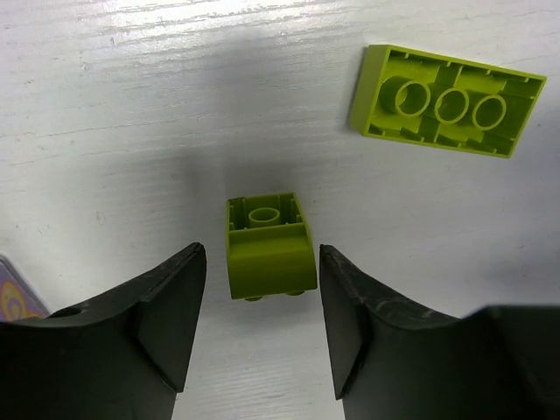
<question>Operator question: is the flat lime lego near <446, 101> on the right of the gripper?
(A) Yes
(B) No</question>
<answer>A</answer>
<question>How far forward of the tool tip is the flat lime lego near <446, 101>, along the tool axis?
(A) 59mm
(B) 36mm</question>
<answer>B</answer>
<question>Say the depth of the small lime green lego near <267, 245>.
(A) 204mm
(B) 127mm</question>
<answer>B</answer>
<question>L/R offset to the small lime green lego near <267, 245> from the tips?</question>
<answer>Right 3mm.</answer>
